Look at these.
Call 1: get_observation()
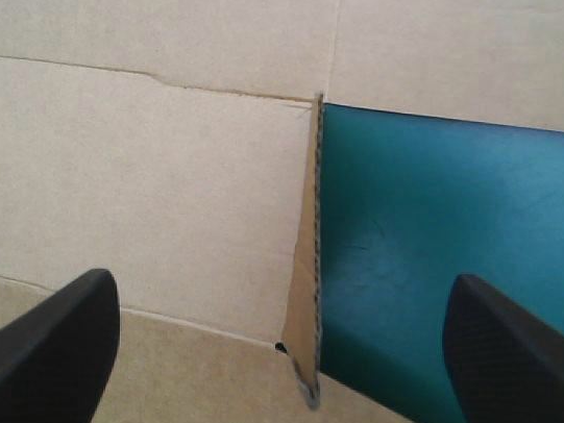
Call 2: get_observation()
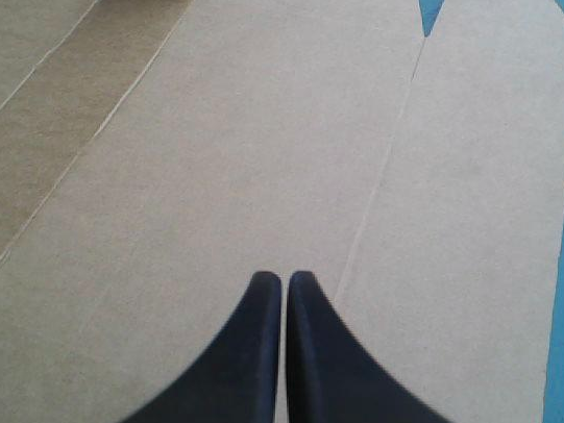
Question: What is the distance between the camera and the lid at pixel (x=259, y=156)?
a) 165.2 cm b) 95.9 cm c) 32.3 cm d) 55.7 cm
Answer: c

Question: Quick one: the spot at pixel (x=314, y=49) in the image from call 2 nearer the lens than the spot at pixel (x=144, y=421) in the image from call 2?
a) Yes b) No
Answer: b

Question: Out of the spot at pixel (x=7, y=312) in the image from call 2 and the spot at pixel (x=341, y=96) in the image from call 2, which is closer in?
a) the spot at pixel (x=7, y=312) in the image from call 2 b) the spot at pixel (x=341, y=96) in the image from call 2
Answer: a

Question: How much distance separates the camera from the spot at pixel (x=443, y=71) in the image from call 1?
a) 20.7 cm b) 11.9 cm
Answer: a

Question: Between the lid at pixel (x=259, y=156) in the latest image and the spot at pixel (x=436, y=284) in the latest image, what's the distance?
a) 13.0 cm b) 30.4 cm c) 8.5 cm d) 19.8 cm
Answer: a

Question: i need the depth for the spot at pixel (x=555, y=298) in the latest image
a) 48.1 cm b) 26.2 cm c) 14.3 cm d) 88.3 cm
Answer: b

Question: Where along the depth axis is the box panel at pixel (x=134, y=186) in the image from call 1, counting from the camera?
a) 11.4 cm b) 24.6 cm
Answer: b

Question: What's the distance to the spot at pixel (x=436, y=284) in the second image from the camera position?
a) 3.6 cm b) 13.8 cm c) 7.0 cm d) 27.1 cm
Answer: d

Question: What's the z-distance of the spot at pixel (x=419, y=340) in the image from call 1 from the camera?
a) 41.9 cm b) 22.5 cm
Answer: b

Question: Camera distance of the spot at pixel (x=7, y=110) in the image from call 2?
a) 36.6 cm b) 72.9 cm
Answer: a

